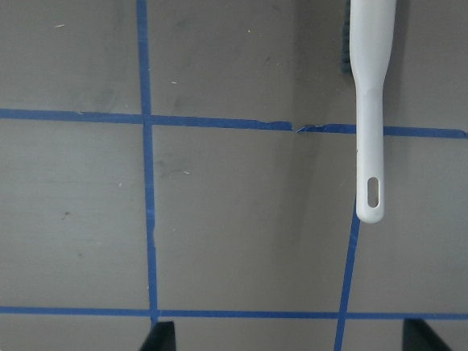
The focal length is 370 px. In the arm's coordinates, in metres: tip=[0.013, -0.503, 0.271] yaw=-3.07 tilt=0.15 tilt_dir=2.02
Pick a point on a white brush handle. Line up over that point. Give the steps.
White brush handle: at (371, 26)
Going straight down, the gripper lands at: (257, 189)
Offset right in the picture ≈ 0.100 m
Offset up in the picture ≈ 0.156 m
Picture right, in the arm's axes = (cos(yaw), sin(yaw)) = (cos(-3.07), sin(-3.07)) = (-0.997, -0.072)
Picture up, in the arm's axes = (-sin(yaw), cos(yaw)) = (0.072, -0.997)
Move = offset right × picture right + offset up × picture up = 0.100 × (-0.997, -0.072) + 0.156 × (0.072, -0.997) = (-0.088, -0.163) m
Target = tip + move = (0.013, -0.503) + (-0.088, -0.163) = (-0.075, -0.666) m
Length of the move = √((-0.088)² + (-0.163)²) = 0.185 m
Already lined up (within 0.02 m)? 0.185 ≥ 0.02, so no
